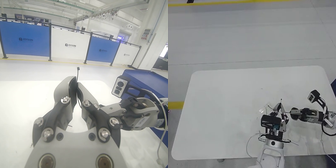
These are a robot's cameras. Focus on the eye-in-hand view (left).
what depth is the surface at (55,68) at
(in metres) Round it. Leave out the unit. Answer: 2.42
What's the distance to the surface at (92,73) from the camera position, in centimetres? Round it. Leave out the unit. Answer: 271
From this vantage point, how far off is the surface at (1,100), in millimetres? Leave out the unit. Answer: 318
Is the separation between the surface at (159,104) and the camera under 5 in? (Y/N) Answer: N.
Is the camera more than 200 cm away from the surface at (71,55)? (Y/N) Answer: Y.
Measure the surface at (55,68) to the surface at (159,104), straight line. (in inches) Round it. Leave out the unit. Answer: 101
